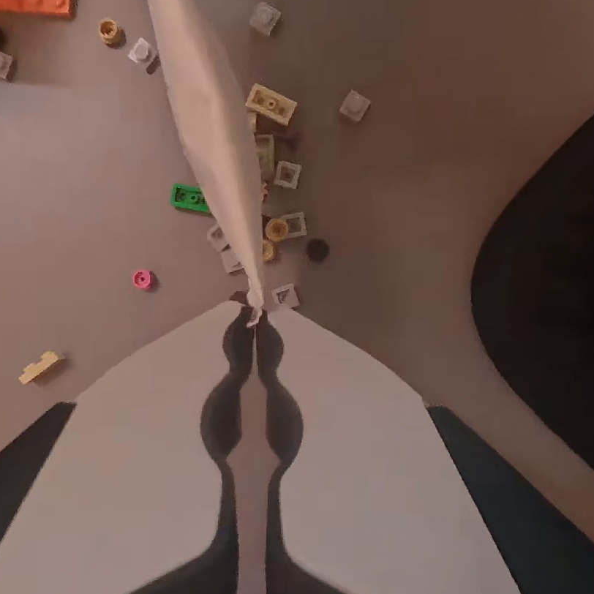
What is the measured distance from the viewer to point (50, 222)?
0.212 metres

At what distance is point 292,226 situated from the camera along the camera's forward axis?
212 mm

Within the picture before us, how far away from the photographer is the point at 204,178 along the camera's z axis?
0.119 meters

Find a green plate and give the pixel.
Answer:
(188,198)

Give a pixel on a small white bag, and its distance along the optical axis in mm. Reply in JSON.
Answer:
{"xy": [202, 99], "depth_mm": 113}

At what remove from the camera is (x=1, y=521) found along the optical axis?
0.069 m

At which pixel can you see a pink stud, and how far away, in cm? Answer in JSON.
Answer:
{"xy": [143, 279], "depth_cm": 21.0}

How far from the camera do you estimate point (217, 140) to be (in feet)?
0.374

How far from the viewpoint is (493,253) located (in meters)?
0.202

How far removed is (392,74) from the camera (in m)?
0.214
